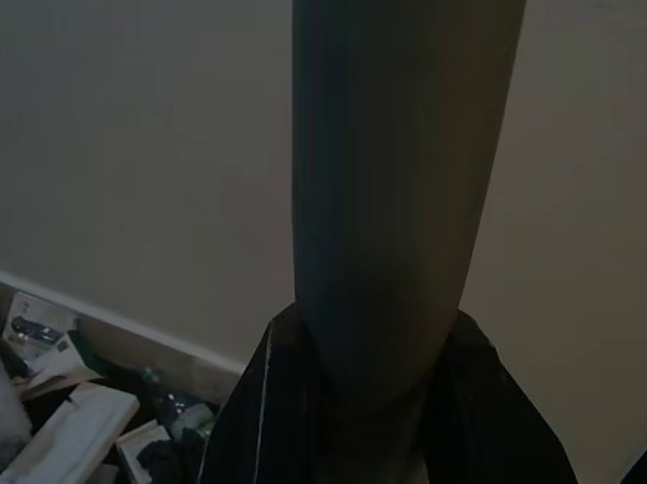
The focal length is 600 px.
[INFO] depth reading for the surface at [635, 464]: 68.1 cm
[INFO] sensor-to-surface at [354, 151] distance: 6.3 cm
[INFO] est. distance the surface at [28, 398] to the surface at [354, 151]: 82.3 cm
